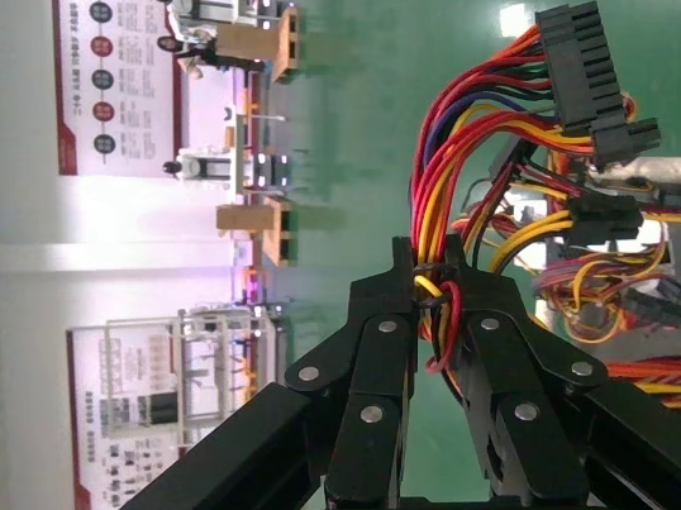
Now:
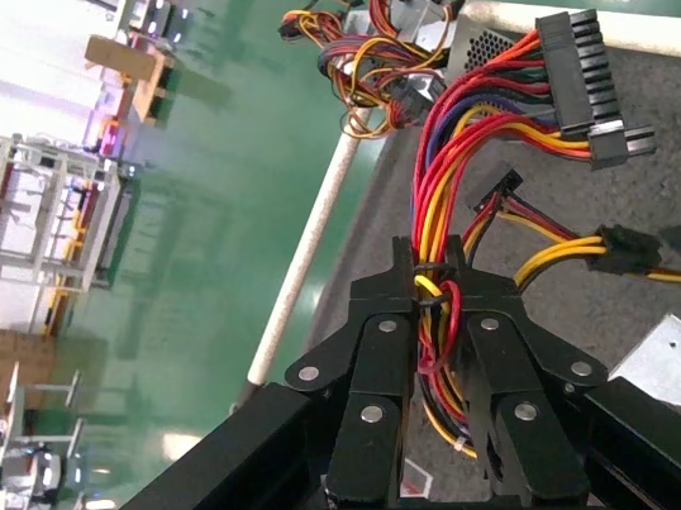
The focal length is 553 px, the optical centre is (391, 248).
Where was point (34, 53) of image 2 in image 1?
[177, 237]
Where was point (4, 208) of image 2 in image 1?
[187, 378]
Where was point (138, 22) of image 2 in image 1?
[249, 180]
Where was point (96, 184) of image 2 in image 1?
[253, 332]
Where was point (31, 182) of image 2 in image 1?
[202, 348]
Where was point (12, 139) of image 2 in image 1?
[178, 317]
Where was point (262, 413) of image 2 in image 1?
on the gripper
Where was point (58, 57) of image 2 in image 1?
[195, 233]
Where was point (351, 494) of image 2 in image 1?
on the gripper
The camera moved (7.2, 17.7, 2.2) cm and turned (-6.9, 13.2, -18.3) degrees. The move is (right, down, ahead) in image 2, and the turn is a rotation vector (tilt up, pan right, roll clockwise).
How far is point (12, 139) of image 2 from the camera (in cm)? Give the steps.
Same point in image 1: (178, 317)
Lens distortion: small
With the camera's turn undone = (178, 317) rotated by (6.9, -13.2, 18.3) degrees = (15, 154)
Parallax in y = 154 - 139 = 15 px
Pixels from centre = 154 - 248 = -94 px
Depth = (focal length · move down - pixels from centre · move ahead) / parallax = (553 · 17.7 - (-94) · 2.2) / 15 = (9788.1 - (-206.8)) / 15 = 9994.9 / 15 = 666.3 cm
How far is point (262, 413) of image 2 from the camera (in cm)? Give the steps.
Same point in image 1: it moves with the camera, so can't triangulate
Depth by eye ≈ 9.8 cm
